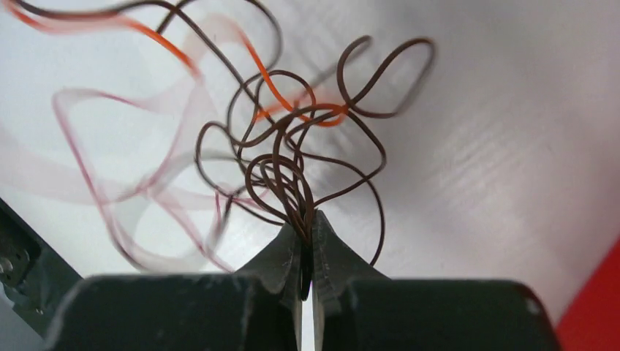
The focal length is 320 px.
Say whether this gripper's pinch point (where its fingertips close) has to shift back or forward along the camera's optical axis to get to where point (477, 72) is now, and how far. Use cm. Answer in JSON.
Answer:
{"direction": "back", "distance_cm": 2.0}

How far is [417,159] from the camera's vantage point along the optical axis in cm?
14.9

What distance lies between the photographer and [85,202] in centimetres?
23.1

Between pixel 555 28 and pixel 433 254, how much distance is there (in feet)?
0.358

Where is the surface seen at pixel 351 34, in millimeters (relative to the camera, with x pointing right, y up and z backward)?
(18, 63, -138)

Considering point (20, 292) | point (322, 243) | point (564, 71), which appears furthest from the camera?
point (20, 292)

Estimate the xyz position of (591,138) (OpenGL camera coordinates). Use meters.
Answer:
(0.112, 0.016, -0.125)

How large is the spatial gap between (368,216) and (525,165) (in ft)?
0.244

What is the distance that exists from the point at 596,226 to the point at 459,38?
0.329ft

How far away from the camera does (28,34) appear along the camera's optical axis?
192 mm

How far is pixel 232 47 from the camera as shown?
0.157m

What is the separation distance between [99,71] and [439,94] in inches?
7.50

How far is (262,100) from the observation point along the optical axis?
0.162 meters

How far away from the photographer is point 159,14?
0.162m

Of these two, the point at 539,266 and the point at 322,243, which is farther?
the point at 539,266

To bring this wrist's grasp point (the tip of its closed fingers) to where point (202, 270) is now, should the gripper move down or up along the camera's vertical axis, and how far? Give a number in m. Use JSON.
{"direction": "down", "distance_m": 0.047}

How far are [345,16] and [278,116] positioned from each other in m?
0.056

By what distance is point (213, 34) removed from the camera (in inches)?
6.18

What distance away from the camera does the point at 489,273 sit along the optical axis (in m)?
0.157

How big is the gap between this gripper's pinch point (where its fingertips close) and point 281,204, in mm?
34

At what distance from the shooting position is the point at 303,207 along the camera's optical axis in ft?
0.488

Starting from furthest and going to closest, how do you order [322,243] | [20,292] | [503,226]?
[20,292]
[503,226]
[322,243]

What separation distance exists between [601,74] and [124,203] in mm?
265

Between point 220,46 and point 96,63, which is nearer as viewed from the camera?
point 220,46

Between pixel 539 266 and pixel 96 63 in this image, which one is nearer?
pixel 539 266

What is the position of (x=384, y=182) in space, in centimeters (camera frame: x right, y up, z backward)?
(3.7, -0.2, -15.7)

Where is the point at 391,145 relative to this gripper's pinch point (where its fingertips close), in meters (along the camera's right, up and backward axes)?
(0.040, 0.033, 0.000)
